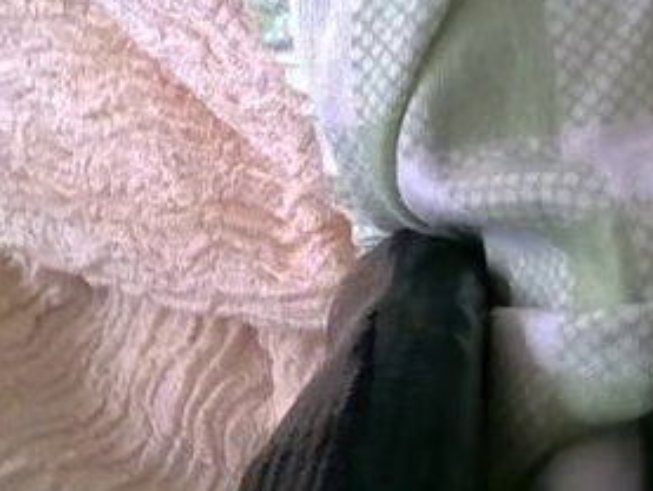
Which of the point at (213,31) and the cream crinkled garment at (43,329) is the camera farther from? The cream crinkled garment at (43,329)
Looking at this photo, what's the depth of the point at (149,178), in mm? 122 millimetres
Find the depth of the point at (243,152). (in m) 0.117 metres
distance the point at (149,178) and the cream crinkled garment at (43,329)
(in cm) 3.3 centimetres
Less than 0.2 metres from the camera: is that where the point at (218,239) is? Yes
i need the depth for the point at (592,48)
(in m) 0.069 metres
